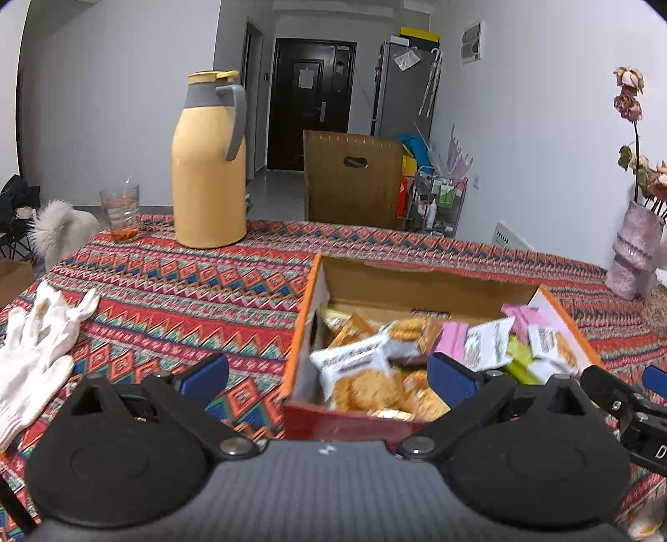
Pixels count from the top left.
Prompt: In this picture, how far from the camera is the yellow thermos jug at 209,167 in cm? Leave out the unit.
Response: 45.7

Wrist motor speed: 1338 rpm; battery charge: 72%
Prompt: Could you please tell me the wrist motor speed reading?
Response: 1338 rpm

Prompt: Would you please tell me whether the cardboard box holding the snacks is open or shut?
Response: It is open.

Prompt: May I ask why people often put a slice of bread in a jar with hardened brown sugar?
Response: The bread's moisture helps soften the sugar again.

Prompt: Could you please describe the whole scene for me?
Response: A table with a patterned, mostly red cloth holds a box of wrapped snacks, a yellow jug, a glass, white gloves and a vase of flowers. Black gripper parts are visible at the bottom of the view. Behind the table are a chair, a small rack, a grey fridge and a dark door in a room with white walls.

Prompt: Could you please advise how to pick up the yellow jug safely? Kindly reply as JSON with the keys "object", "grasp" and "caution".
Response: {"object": "yellow jug", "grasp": "Hold it firmly by the grey handle on its side", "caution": "Keep it upright, as it may contain hot liquid"}

